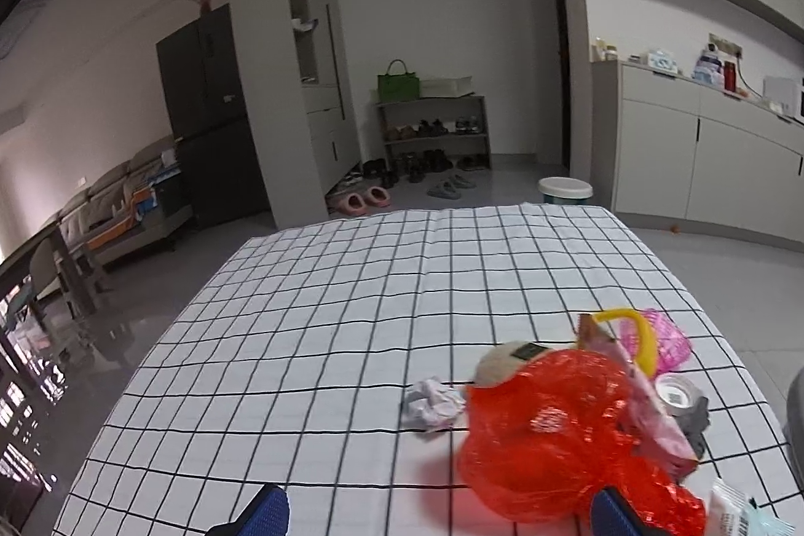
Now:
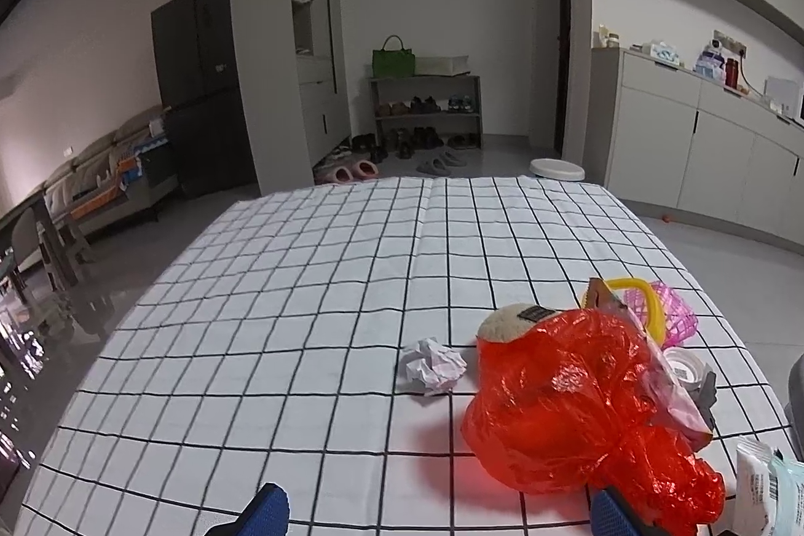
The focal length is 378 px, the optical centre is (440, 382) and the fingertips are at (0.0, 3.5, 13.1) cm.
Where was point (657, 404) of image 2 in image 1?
[643, 434]
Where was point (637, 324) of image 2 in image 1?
[624, 357]
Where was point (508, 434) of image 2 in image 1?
[493, 472]
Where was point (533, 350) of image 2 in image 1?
[515, 394]
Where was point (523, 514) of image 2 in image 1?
out of view
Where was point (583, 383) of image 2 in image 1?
[561, 423]
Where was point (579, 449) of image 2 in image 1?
[560, 483]
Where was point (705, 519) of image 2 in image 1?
out of view
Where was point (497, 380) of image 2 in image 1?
[483, 423]
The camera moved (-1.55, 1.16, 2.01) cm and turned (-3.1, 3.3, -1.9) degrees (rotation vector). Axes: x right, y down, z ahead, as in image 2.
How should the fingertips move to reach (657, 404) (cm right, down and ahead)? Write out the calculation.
Match in image 1: (643, 434)
Lens distortion: noticeable, but triangulation still works here
Without the rotation = (643, 434) rotated by (3.1, -3.3, 1.9) degrees = (613, 418)
Parallax in x = 613 - 657 = -44 px
Pixels from centre = 613 - 440 = 173 px
Depth = (focal length * move right - pixels from centre * move ahead) / parallax = (378 * (-1.55) - 173 * 2.01) / (-44) = (-585.9 - 347.73) / (-44) = -933.63 / (-44) = 21.2 cm
Right of the camera ~ 13.8 cm
Down from the camera ~ 1.4 cm
Offset = (right, down, depth) - fingertips = (13.8, 1.4, 21.2) - (0.0, 3.5, 13.1) = (13.8, -2.1, 8.1) cm
Between the fingers? no
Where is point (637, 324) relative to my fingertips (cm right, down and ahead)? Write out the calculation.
Match in image 1: (624, 357)
Lens distortion: too large to triangulate
Depth ~ 21.9 cm
Right of the camera ~ 12.7 cm
Down from the camera ~ -3.7 cm
Offset = (right, down, depth) - fingertips = (12.7, -3.7, 21.9) - (0.0, 3.5, 13.1) = (12.7, -7.2, 8.8) cm
Between the fingers? no
